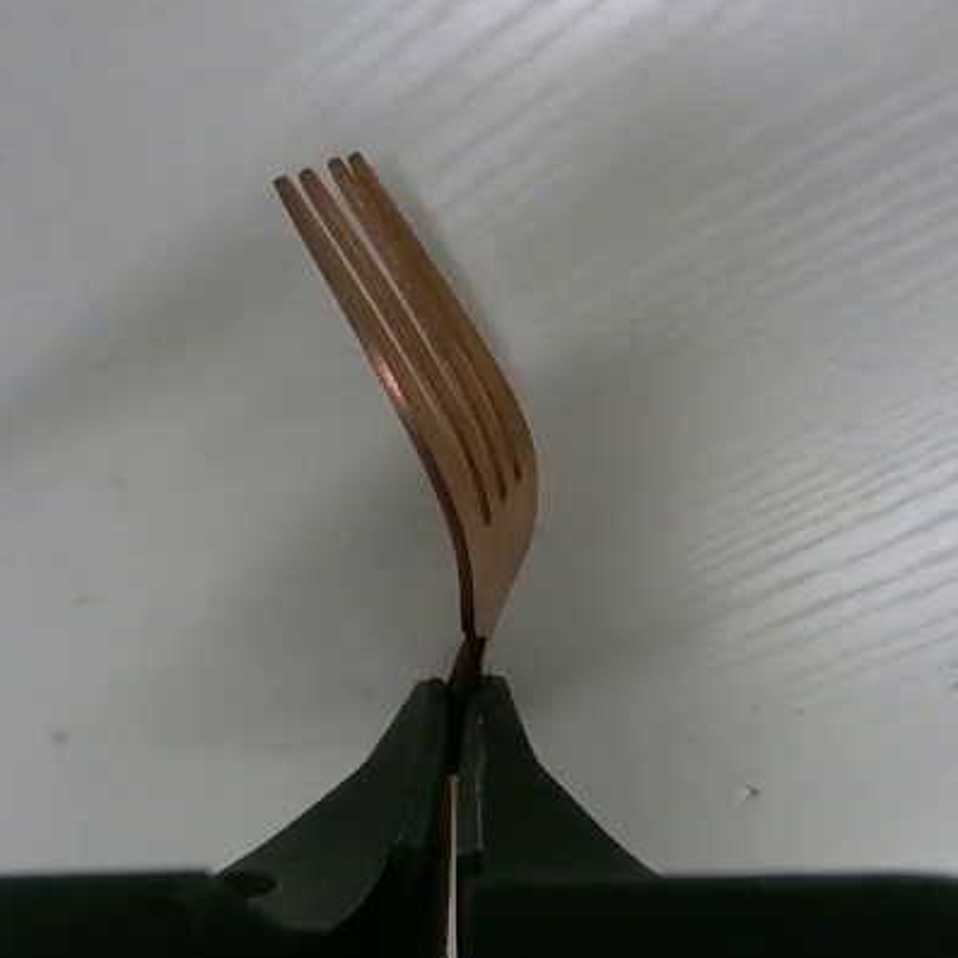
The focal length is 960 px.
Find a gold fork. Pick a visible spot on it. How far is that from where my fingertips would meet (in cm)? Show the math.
Where the fingertips would meet: at (466, 699), depth ≈ 14.9 cm
Gold fork: at (442, 382), depth ≈ 13.1 cm
Ahead = object depth - fingertip depth = 13.1 - 14.9 = -1.8 cm
Right of the fingertips ≈ -0.3 cm
Down from the fingertips ≈ -4.6 cm
Total distance = √(ahead² + right² + down²) = √((-1.8)² + (-0.3)² + (-4.6)²) = 4.9 cm
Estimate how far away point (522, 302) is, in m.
0.130
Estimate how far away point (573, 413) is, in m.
0.136
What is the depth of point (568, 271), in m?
0.127
